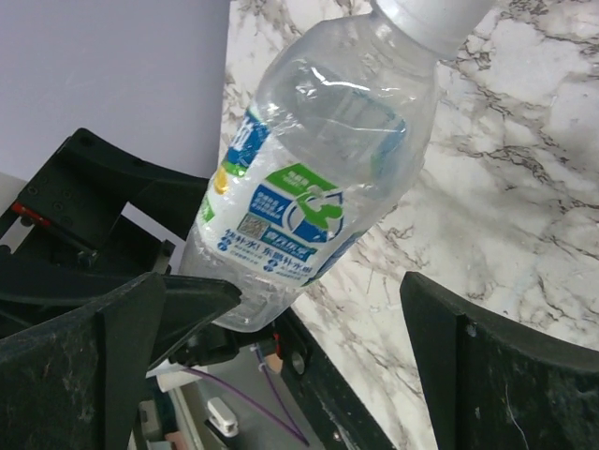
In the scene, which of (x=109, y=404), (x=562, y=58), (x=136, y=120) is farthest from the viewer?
(x=136, y=120)

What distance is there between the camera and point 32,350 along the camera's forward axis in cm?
7.8

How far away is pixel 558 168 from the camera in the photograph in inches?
9.33

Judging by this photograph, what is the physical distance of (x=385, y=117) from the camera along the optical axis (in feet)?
0.404

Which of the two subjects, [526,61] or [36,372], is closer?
[36,372]

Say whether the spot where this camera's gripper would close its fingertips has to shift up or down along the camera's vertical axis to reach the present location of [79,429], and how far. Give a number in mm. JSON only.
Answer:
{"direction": "down", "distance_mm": 27}

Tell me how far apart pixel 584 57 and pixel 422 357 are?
19.8cm

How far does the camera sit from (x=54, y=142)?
1.940 ft

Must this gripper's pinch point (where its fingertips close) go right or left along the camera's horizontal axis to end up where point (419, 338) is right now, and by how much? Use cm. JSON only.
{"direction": "right", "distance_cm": 4.5}

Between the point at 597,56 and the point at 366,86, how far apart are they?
0.565 feet

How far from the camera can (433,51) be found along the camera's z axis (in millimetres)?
118

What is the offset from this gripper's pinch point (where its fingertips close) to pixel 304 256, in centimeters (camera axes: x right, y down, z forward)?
(0.9, -0.7, 1.5)

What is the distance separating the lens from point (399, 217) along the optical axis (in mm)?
353

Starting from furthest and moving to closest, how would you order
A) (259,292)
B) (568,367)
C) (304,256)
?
(259,292) > (304,256) > (568,367)

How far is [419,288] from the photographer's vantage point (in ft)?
0.420

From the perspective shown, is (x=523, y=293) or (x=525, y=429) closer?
(x=525, y=429)

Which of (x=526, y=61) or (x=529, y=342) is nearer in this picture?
(x=529, y=342)

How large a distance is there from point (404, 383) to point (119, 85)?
1.809ft

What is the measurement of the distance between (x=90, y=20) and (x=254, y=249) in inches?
20.89

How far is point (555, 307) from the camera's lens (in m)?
0.250

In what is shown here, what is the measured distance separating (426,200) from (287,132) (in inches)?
8.80

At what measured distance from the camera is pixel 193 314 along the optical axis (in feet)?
0.654

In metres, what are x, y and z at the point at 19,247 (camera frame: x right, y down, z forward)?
(-0.144, 0.012, 0.207)

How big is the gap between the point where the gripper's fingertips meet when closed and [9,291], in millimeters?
124

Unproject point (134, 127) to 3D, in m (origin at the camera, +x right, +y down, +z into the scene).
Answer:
(-0.260, -0.152, 0.636)

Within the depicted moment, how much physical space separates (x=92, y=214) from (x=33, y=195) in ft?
0.104

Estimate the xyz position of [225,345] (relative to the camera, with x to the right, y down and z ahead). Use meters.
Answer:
(-0.093, 0.150, 0.504)
